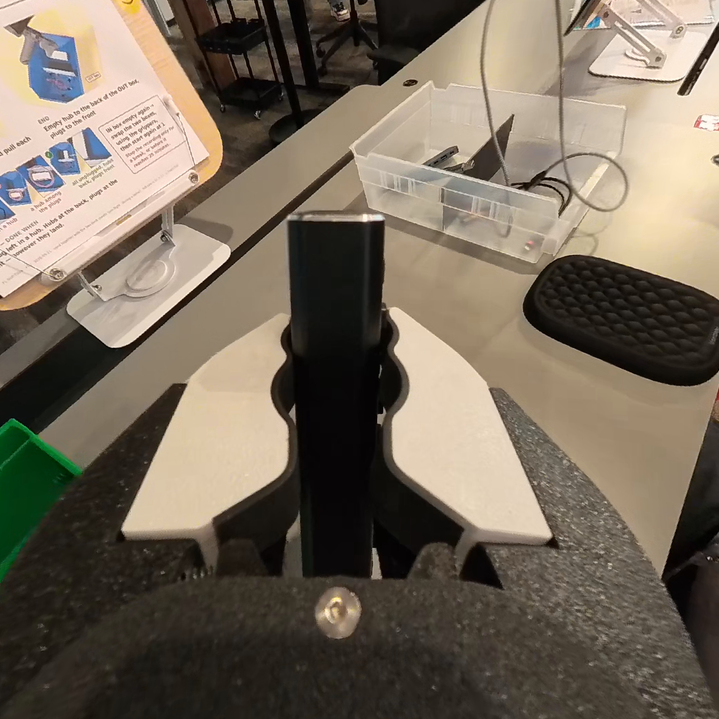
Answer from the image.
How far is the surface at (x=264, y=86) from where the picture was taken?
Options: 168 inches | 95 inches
95 inches
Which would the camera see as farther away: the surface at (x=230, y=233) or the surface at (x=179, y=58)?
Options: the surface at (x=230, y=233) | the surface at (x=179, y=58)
the surface at (x=179, y=58)
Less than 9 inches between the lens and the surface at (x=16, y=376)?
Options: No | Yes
No
